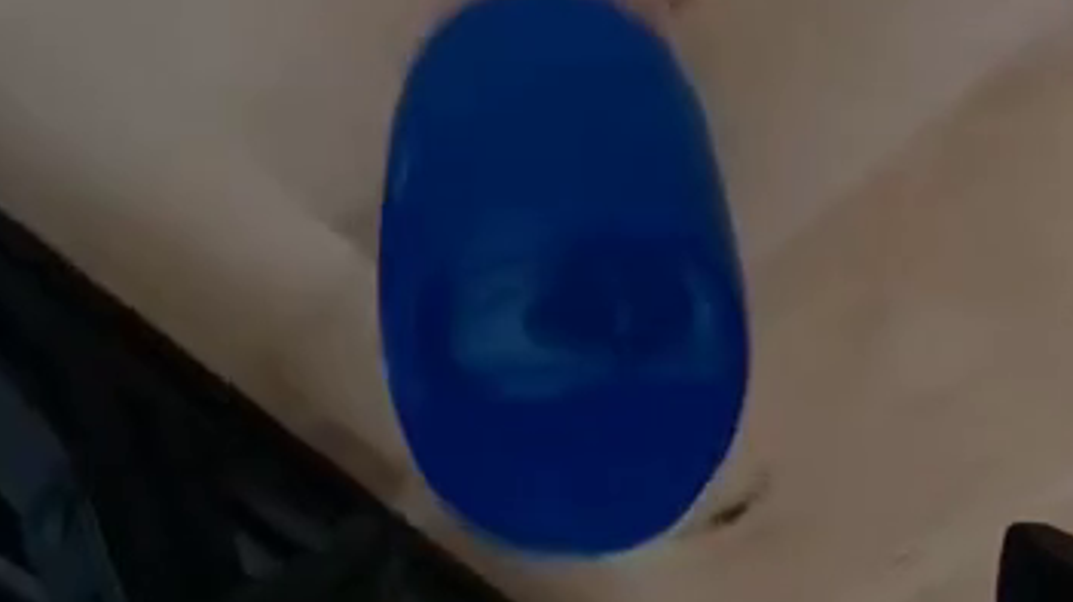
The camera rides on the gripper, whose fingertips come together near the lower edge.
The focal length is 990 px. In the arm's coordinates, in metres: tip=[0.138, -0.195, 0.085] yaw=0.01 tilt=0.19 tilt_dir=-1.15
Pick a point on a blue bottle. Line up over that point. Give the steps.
Blue bottle: at (564, 279)
Spot straight below the gripper: (641, 247)
Offset right in the picture ≈ -0.016 m
Offset up in the picture ≈ 0.032 m (measured parallel to the ground, though from here the point appears below the landing spot)
Picture right, in the arm's axes = (cos(yaw), sin(yaw)) = (cos(0.01), sin(0.01)) = (1.000, 0.010)
Picture up, in the arm's axes = (-sin(yaw), cos(yaw)) = (-0.010, 1.000)
Move = offset right × picture right + offset up × picture up = -0.016 × (1.000, 0.010) + 0.032 × (-0.010, 1.000) = (-0.016, 0.032) m
New position = tip + move = (0.138, -0.195) + (-0.016, 0.032) = (0.122, -0.163) m
Distance to move = √((-0.016)² + 0.032²) = 0.036 m
Lined up before the move (within 0.02 m)? 0.036 ≥ 0.02, so no
